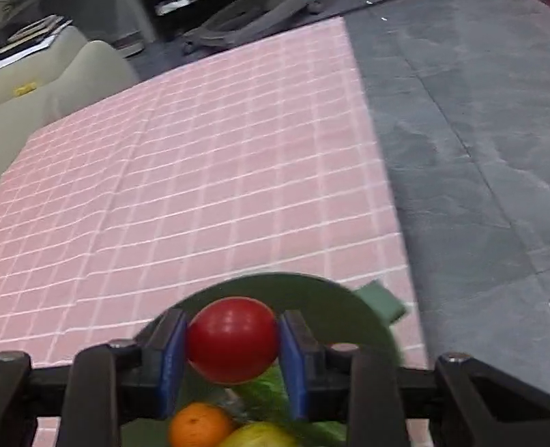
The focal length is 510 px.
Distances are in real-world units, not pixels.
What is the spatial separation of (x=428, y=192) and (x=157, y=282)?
0.740 metres

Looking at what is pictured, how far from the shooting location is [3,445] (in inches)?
2.49

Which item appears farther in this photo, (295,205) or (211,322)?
(295,205)

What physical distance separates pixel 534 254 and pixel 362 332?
27.14 inches

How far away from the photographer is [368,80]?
151.7 cm

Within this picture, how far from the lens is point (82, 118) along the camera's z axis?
36.90 inches

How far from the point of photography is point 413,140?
3.986ft

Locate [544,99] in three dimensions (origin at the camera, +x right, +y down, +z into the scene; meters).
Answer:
(0.689, -0.305, 1.144)

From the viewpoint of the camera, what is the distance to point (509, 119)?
1.141 meters

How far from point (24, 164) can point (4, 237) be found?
0.785ft

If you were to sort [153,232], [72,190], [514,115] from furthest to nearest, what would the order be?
[514,115]
[72,190]
[153,232]

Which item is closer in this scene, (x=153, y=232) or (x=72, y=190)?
(x=153, y=232)

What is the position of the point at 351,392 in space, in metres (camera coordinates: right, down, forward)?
(0.014, 0.030, 0.086)

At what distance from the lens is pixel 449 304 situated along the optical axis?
2.766 feet

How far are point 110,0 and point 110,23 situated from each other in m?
0.140

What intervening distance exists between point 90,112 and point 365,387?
973 millimetres

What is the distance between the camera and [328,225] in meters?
0.469

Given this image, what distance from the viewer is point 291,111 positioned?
0.655 meters

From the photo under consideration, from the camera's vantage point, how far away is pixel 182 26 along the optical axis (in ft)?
8.442

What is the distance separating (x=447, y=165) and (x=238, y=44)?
1.210m

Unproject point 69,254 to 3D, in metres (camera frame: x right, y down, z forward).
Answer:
(-0.246, 0.039, 0.582)

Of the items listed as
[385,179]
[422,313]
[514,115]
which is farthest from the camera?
[514,115]
